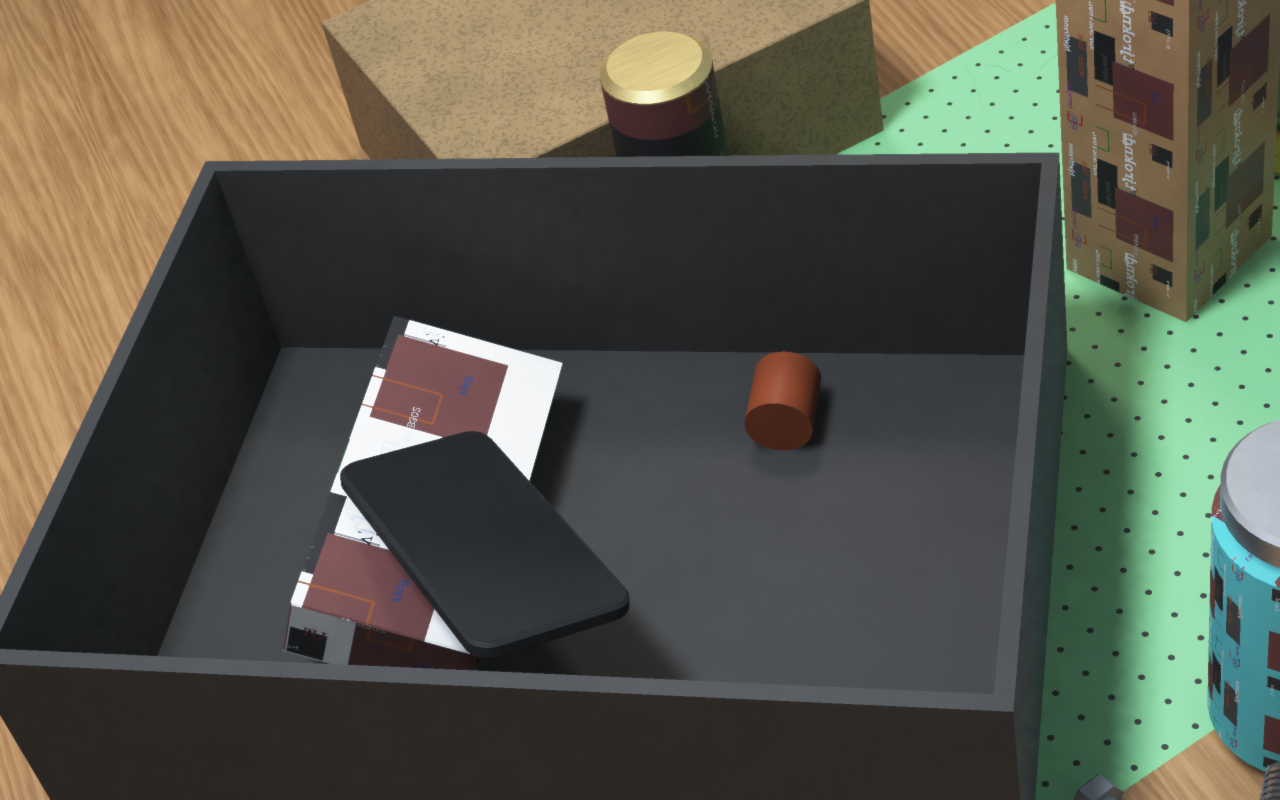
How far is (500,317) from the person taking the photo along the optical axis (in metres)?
1.117

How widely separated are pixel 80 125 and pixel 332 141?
0.533ft

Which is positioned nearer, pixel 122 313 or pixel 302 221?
pixel 302 221

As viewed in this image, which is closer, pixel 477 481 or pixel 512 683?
pixel 512 683

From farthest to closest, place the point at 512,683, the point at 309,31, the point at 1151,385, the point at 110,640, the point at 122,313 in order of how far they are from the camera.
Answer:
the point at 309,31 > the point at 122,313 > the point at 1151,385 > the point at 110,640 > the point at 512,683

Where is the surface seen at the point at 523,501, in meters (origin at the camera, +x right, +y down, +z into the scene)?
(-0.050, 0.043, 0.971)

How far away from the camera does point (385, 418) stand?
1.026 metres

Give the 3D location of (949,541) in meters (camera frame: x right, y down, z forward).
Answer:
(0.135, 0.062, 1.000)

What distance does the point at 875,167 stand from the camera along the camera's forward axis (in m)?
1.006

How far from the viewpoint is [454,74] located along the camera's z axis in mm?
1158

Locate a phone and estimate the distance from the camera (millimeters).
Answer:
(483,544), 944 millimeters

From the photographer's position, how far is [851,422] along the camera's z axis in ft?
3.476

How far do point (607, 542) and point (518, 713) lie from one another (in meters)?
0.199

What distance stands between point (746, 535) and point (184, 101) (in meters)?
0.500

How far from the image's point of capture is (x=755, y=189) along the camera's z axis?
1.027 metres

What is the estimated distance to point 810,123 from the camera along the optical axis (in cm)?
117.9

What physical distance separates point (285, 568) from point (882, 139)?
393 millimetres

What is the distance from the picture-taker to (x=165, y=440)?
1032 mm
